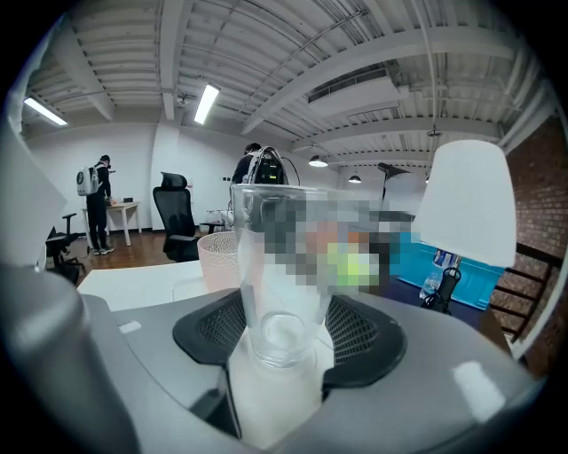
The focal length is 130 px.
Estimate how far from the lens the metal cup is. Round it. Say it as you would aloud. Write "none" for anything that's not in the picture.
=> none
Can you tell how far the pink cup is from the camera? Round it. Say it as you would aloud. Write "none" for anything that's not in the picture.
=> twelve centimetres
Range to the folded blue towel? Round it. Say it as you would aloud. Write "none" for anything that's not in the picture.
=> none
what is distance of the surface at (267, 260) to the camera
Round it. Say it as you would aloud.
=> eight centimetres
